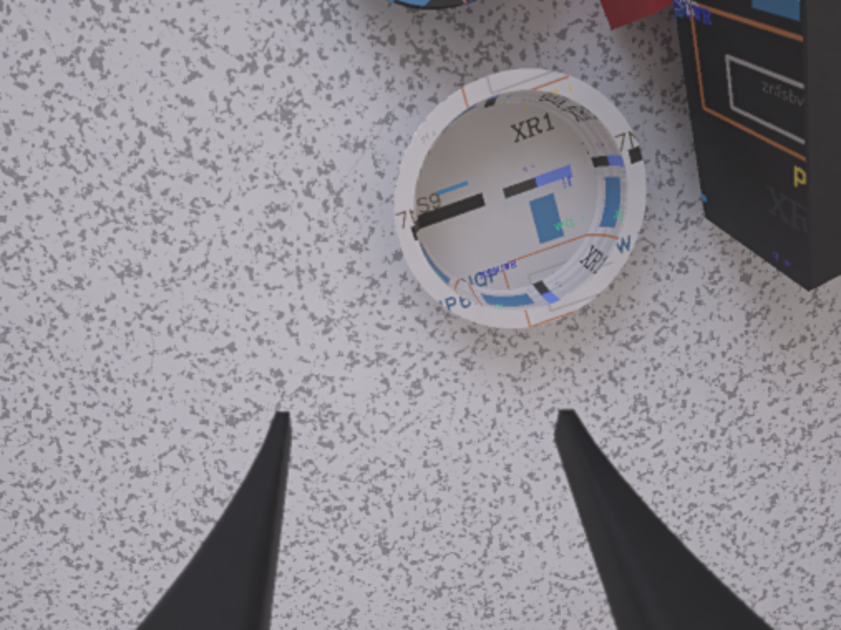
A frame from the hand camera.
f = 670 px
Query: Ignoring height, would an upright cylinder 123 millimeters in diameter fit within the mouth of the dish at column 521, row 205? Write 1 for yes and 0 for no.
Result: 0
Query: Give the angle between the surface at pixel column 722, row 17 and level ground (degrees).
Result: 90°
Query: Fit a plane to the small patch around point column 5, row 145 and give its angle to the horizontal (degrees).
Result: 0°
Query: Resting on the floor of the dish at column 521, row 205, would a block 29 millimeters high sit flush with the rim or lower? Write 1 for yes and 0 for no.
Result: 0
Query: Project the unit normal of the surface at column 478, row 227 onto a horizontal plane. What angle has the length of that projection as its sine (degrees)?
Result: 0°
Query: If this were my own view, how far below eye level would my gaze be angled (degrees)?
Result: 74°
